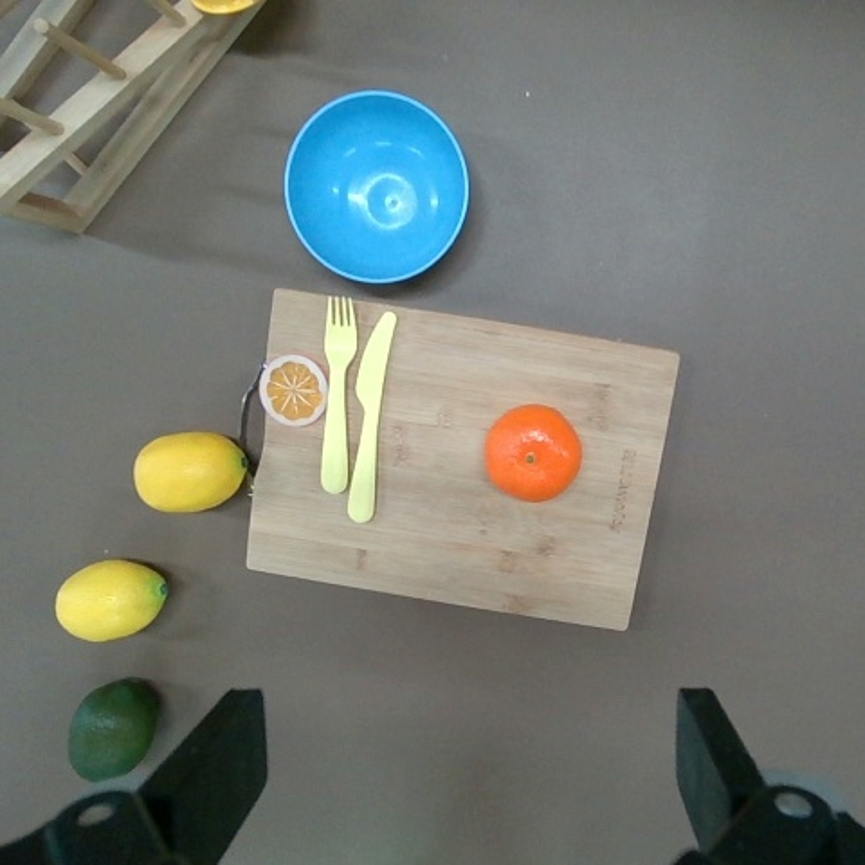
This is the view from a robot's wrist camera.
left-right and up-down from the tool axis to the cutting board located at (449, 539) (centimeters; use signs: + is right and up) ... [-4.7, -5.7]
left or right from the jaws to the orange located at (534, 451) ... right
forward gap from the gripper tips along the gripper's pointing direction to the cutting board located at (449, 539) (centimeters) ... 41.5
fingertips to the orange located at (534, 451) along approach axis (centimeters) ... 34.9
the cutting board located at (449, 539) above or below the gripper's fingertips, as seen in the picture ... above
